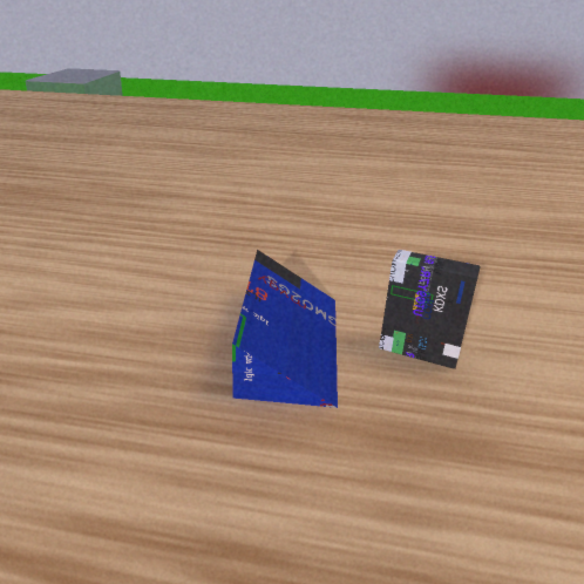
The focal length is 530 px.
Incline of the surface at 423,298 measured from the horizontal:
90 degrees
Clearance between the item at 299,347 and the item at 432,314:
2.1 centimeters
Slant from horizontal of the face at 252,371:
90 degrees
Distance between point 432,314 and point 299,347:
6.3 centimeters
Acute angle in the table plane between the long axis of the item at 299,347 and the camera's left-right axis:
87 degrees
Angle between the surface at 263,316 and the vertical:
57 degrees
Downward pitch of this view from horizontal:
31 degrees
